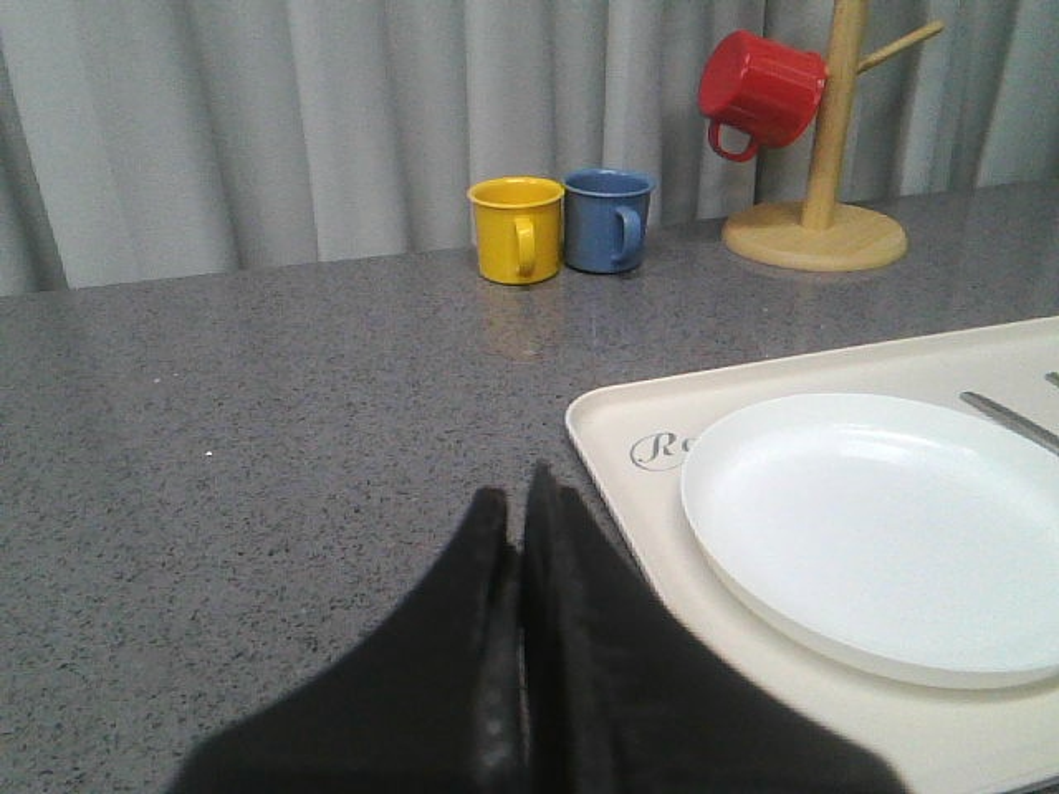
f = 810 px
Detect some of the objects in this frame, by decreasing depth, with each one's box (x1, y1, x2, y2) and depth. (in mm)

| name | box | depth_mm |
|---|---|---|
| wooden mug holder | [721, 0, 943, 271] | 699 |
| blue mug | [564, 169, 655, 273] | 633 |
| yellow mug | [467, 177, 564, 285] | 613 |
| red mug | [698, 30, 827, 162] | 605 |
| metal cutlery | [960, 390, 1059, 455] | 448 |
| beige tray | [566, 318, 1059, 794] | 443 |
| white plate | [682, 394, 1059, 688] | 362 |

